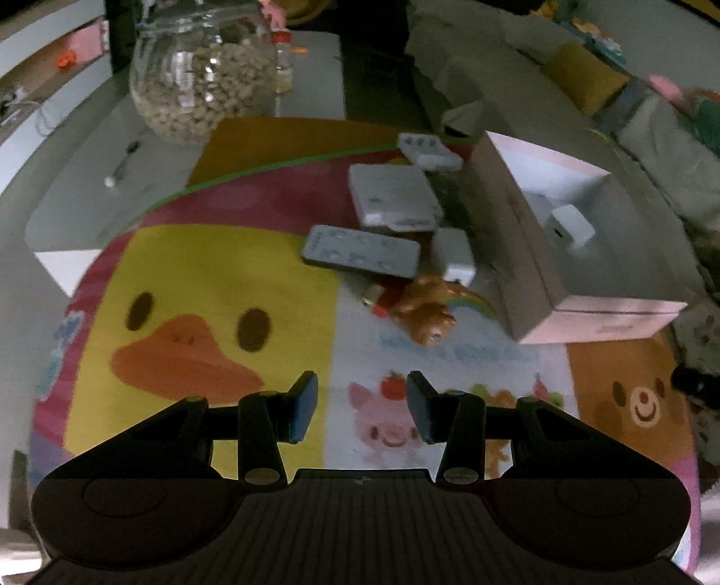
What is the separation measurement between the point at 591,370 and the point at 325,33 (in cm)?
138.8

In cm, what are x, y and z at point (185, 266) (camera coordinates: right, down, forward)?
(-13.1, -2.3, 22.7)

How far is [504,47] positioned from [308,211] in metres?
1.768

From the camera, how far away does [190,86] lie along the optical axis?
0.413m

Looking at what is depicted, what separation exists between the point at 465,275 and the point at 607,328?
0.461 feet

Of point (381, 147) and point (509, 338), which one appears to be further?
point (381, 147)

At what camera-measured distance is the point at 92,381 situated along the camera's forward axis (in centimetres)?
17.4

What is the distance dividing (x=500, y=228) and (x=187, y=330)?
253mm

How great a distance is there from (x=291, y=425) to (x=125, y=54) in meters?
3.191

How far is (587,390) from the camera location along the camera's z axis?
0.736ft

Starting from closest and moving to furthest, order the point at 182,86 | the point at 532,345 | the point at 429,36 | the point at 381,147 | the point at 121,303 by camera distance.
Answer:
1. the point at 121,303
2. the point at 532,345
3. the point at 381,147
4. the point at 182,86
5. the point at 429,36

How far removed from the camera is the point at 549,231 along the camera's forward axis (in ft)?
1.029

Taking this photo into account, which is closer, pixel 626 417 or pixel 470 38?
pixel 626 417

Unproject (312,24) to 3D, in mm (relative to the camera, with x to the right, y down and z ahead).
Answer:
(-275, -1535, 1421)

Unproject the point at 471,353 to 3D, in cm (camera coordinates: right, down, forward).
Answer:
(7.9, 4.0, 22.9)

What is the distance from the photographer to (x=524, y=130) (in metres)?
0.686

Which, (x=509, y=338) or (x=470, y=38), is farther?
(x=470, y=38)

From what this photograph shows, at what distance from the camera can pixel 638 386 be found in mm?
230

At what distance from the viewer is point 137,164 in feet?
1.525

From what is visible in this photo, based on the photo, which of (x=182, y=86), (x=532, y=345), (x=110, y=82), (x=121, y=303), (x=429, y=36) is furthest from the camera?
(x=110, y=82)

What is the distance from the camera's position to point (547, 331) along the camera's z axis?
0.726ft

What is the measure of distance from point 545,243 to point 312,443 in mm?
198

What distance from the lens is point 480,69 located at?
937 millimetres
